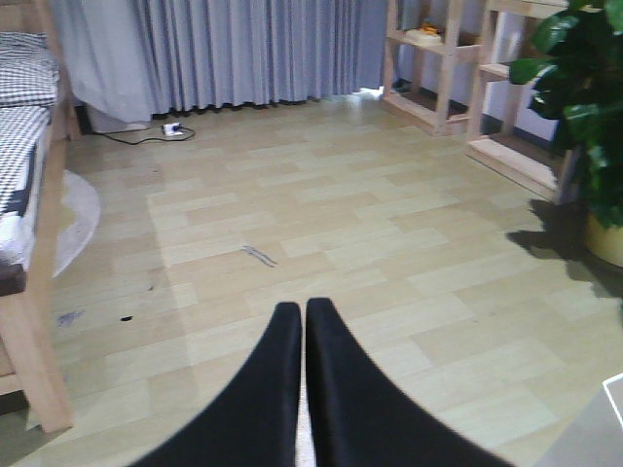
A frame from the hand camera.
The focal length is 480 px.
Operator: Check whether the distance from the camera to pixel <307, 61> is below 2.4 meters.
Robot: No.
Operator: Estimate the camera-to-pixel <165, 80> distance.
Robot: Pixel <165, 80> sits about 3.04 meters away.
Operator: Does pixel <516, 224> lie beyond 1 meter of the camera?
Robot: Yes.
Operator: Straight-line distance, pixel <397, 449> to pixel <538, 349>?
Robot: My estimate is 1.53 meters.
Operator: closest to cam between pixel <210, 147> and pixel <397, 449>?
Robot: The closer one is pixel <397, 449>.
